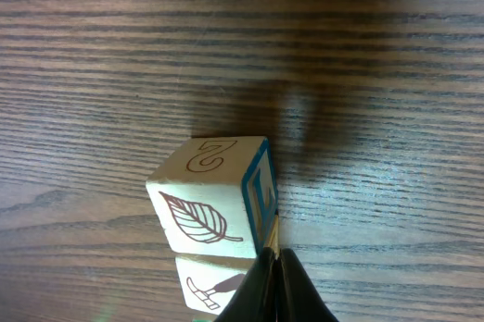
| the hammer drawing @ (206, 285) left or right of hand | left |
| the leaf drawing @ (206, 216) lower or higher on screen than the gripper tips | higher |
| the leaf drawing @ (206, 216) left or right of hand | left |
